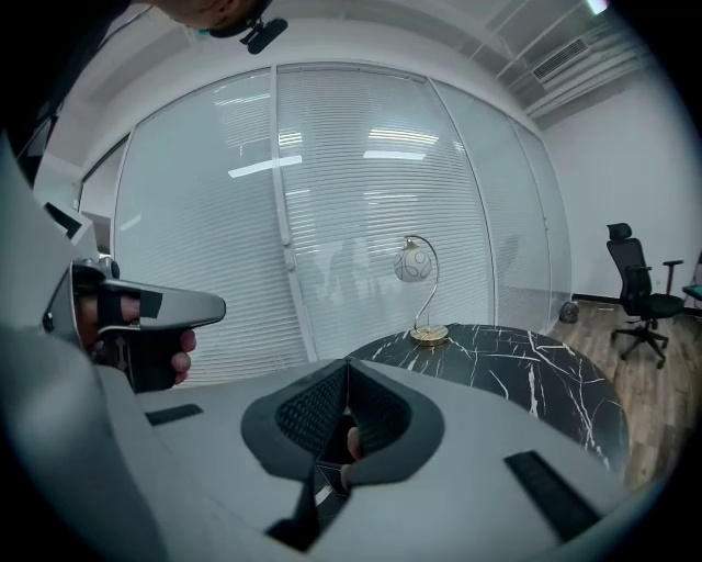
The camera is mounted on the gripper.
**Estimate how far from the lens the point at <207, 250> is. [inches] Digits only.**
22.1

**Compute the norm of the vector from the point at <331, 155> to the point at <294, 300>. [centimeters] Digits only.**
65.1

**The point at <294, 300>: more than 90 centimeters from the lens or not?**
nope

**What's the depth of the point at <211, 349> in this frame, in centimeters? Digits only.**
57.2

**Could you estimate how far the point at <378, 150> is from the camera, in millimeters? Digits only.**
672

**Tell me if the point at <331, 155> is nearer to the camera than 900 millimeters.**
yep

